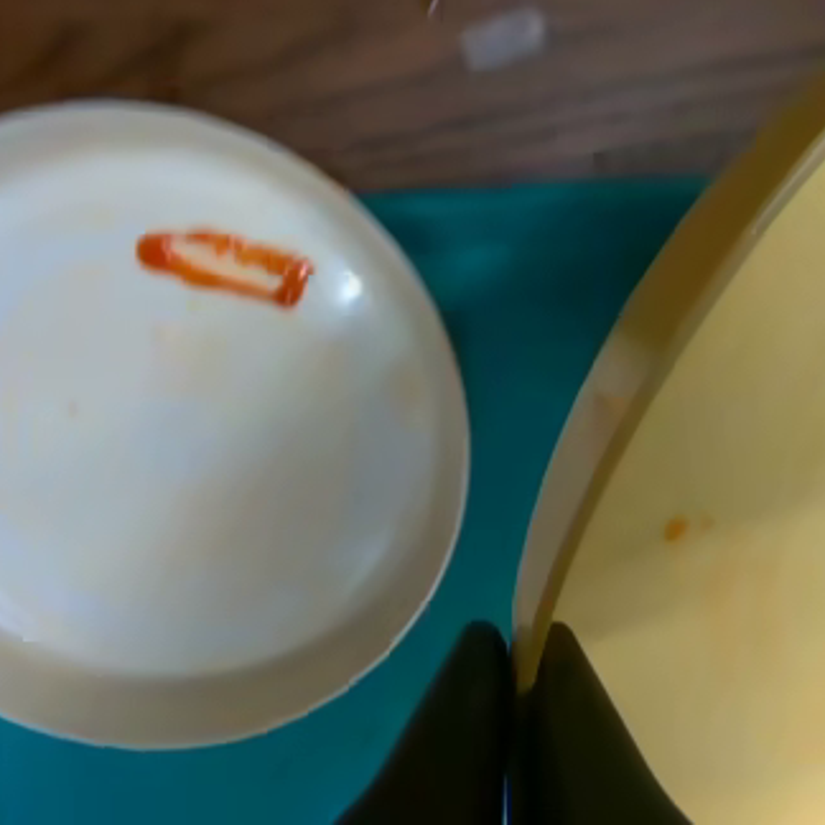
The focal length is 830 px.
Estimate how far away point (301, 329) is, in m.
0.251
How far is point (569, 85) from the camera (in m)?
0.255
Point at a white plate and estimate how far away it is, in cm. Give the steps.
Location: (131, 459)
Endpoints: (127, 105), (127, 744)
Size in pixels = 744 − 105 = 639 px
Real size ≈ 19.2 cm
Depth = focal length × real size / size in pixels = 830 × 19.2 / 639 = 24.9 cm
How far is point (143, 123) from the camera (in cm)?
22.6
